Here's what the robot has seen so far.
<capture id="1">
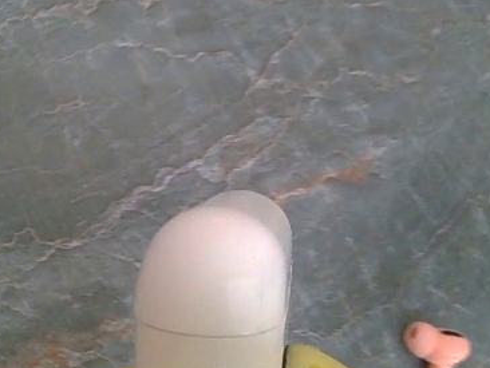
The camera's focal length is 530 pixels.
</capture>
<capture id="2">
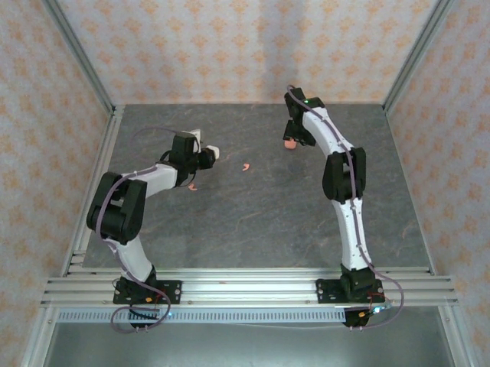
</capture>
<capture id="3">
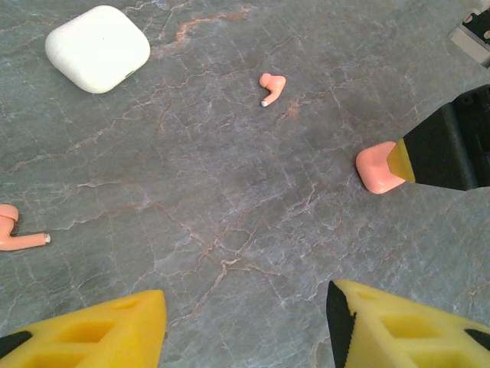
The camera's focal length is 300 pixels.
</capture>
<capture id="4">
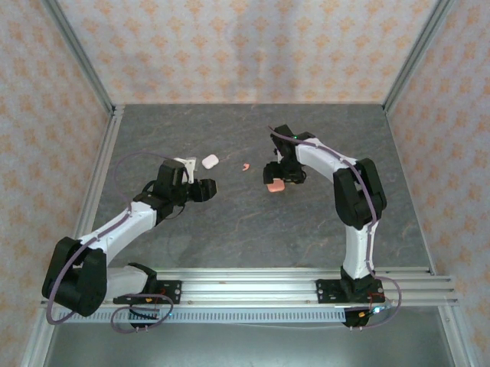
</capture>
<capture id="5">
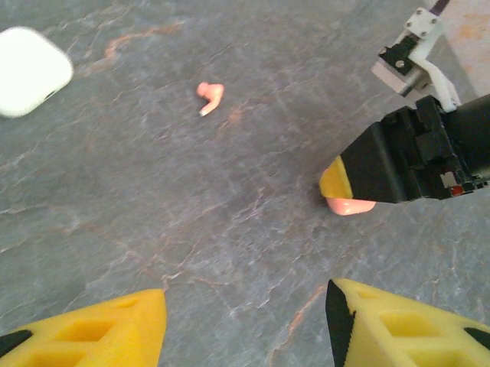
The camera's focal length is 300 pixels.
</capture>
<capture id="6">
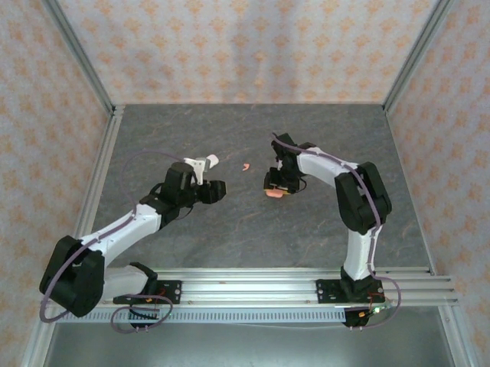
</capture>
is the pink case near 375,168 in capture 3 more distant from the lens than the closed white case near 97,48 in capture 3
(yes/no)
yes
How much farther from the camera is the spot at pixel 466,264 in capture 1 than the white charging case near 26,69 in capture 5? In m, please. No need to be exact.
0.05 meters
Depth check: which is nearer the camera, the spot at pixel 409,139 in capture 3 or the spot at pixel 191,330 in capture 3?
the spot at pixel 191,330 in capture 3
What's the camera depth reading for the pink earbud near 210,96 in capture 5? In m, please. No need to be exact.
about 0.26 meters
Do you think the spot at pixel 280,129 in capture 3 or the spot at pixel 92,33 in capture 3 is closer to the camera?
the spot at pixel 92,33 in capture 3
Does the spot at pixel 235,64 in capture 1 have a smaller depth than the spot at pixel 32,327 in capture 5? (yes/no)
no
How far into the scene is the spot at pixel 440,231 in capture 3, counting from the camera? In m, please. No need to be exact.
about 0.33 meters
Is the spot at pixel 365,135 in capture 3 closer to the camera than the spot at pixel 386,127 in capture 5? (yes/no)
no
